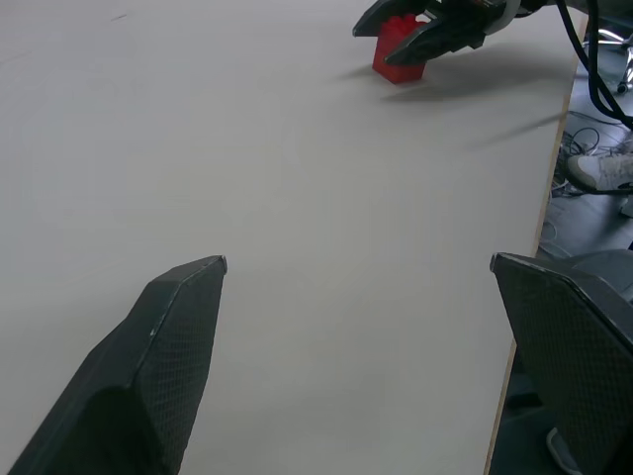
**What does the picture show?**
A pale tabletop with a red block held by a black gripper at the top, another gripper's dark fingers in the foreground, and cables and a shoe on the floor at the right.

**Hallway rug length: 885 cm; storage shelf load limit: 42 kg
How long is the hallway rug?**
885 cm

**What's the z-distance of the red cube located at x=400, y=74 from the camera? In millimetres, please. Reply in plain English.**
Along the camera's viewing axis, the red cube located at x=400, y=74 is 306 mm out.

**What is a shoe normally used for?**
Protecting the foot while walking

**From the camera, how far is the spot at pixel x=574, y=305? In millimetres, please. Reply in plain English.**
Relative to the camera, the spot at pixel x=574, y=305 sits at a depth of 70 mm.

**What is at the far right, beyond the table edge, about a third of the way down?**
It is a light-coloured shoe.

